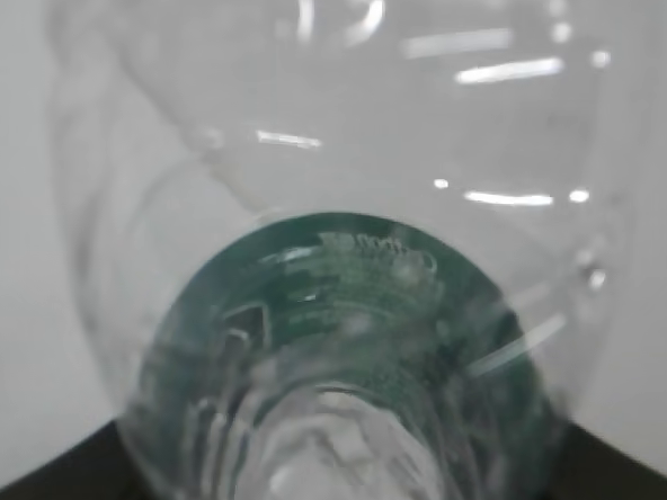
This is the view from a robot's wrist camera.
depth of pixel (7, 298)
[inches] About 11.4 in
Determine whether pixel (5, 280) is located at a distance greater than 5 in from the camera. Yes
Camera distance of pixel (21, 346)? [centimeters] About 28.1 cm
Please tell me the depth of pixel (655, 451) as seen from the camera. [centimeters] About 39.9 cm
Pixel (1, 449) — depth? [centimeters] About 24.5 cm
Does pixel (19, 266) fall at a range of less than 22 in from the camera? Yes
